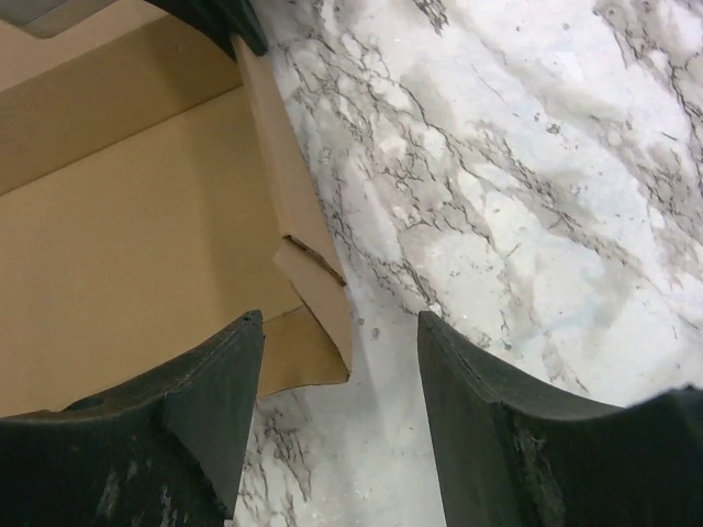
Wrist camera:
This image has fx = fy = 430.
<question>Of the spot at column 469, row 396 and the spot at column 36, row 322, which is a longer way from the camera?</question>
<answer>Of the spot at column 469, row 396 and the spot at column 36, row 322, the one with the larger depth is the spot at column 36, row 322.</answer>
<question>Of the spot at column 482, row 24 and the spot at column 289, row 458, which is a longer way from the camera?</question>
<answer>Of the spot at column 482, row 24 and the spot at column 289, row 458, the one with the larger depth is the spot at column 482, row 24.</answer>
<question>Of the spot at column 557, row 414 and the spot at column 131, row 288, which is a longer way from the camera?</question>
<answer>Of the spot at column 557, row 414 and the spot at column 131, row 288, the one with the larger depth is the spot at column 131, row 288.</answer>
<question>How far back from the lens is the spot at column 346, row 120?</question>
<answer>Measured from the camera, the spot at column 346, row 120 is 11.4 in away.</answer>
